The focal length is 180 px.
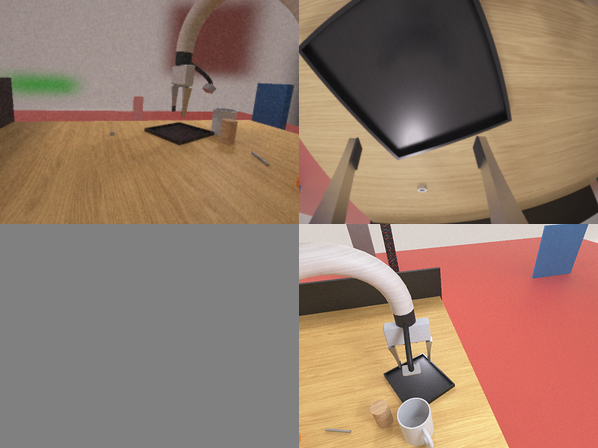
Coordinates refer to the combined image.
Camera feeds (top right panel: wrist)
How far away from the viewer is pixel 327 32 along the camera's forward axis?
0.11 meters

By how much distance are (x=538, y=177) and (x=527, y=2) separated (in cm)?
38.3

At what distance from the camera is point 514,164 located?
0.30 meters

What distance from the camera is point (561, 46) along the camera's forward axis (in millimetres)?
160

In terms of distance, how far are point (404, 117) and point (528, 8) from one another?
17.0 cm

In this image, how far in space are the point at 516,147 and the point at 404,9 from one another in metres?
0.25

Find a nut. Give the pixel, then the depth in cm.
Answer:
(422, 188), 30.0 cm

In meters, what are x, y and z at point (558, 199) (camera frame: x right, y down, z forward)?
(0.500, 0.376, 0.603)

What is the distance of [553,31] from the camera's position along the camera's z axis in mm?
148

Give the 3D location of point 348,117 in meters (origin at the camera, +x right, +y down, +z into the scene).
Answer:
(-0.116, 0.007, 0.181)

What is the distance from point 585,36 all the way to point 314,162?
2159mm

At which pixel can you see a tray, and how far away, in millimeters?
[413, 59], 147 millimeters

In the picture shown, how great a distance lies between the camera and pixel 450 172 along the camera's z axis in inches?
11.24

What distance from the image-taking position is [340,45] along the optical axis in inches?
4.89

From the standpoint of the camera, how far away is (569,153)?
12.76 inches

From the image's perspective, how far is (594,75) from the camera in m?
0.19
